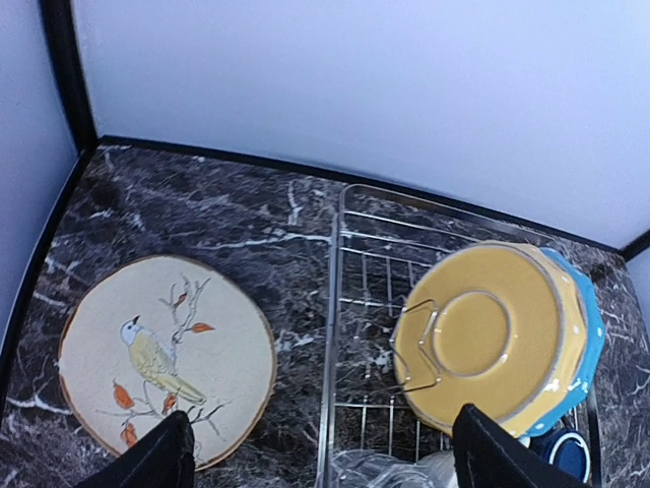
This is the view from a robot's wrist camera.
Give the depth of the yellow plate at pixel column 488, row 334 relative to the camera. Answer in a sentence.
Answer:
From the viewpoint of this photo, the yellow plate at pixel column 488, row 334 is 26.2 centimeters away.
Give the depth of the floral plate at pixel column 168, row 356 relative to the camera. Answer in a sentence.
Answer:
From the viewpoint of this photo, the floral plate at pixel column 168, row 356 is 28.7 centimeters away.
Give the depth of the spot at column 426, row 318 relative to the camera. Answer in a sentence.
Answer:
From the viewpoint of this photo, the spot at column 426, row 318 is 31.8 centimeters away.
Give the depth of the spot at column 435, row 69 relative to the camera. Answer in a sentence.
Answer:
From the viewpoint of this photo, the spot at column 435, row 69 is 35.8 centimeters away.
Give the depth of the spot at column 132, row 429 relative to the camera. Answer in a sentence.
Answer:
From the viewpoint of this photo, the spot at column 132, row 429 is 24.3 centimeters away.
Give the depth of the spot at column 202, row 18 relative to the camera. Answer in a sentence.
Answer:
From the viewpoint of this photo, the spot at column 202, row 18 is 31.0 centimeters away.
